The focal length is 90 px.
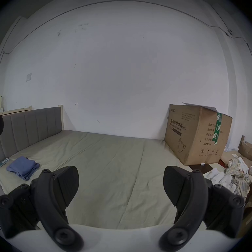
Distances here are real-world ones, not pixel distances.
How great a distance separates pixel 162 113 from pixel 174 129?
0.942ft

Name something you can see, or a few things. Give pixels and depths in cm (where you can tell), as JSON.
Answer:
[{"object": "olive-green bed sheet", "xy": [112, 166], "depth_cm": 60.2}, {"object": "blue short-sleeved shirt", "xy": [22, 165]}, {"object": "large cardboard box", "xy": [198, 134], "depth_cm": 59.0}, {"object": "grey headboard", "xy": [31, 125]}]

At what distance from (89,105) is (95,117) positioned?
19.0 cm

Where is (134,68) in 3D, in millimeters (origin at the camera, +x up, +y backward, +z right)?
(725, -1030, 122)

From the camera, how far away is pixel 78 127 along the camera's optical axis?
4.065 ft

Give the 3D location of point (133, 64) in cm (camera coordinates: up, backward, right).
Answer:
(77.1, -102.0, 10.5)

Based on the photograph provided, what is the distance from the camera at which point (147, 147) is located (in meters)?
0.954

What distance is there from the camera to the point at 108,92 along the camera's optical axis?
1121mm

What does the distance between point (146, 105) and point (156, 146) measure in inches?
20.38

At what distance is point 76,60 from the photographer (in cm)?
100.7

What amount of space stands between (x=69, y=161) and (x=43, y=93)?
1.398 metres

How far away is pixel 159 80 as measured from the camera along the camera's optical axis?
1.050 meters

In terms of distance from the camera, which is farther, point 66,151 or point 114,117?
point 114,117

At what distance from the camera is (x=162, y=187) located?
441 mm

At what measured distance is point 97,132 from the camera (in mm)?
1251

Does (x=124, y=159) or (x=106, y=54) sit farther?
(x=106, y=54)

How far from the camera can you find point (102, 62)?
3.346 feet

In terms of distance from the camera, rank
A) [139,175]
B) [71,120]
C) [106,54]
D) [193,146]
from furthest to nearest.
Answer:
[71,120] > [106,54] > [193,146] > [139,175]
